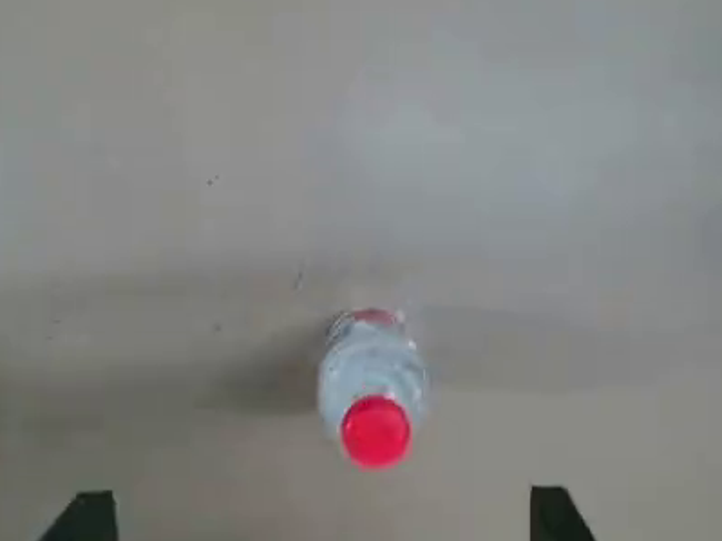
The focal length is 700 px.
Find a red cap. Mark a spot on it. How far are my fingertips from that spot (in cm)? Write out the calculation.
Where the fingertips would meet: pixel (329, 492), depth ~ 15.6 cm
Red cap: pixel (375, 426), depth ~ 31.3 cm
Ahead = object depth - fingertip depth = 31.3 - 15.6 = 15.7 cm
Right of the fingertips ~ 1.2 cm
Down from the fingertips ~ 2.5 cm
Total distance = sqrt(ahead**2 + right**2 + down**2) = sqrt(15.7**2 + 1.2**2 + 2.5**2) = 15.9 cm
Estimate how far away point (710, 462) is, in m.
0.528
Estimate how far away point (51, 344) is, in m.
0.528
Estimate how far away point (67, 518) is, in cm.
12.6
